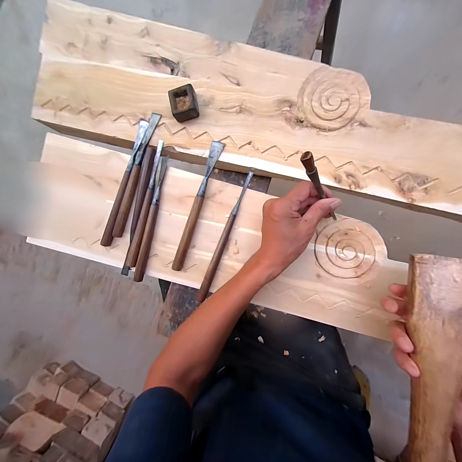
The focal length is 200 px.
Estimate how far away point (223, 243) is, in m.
0.35
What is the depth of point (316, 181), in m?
0.27
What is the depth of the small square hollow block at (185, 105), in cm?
36.3
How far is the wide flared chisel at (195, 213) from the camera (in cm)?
37.0
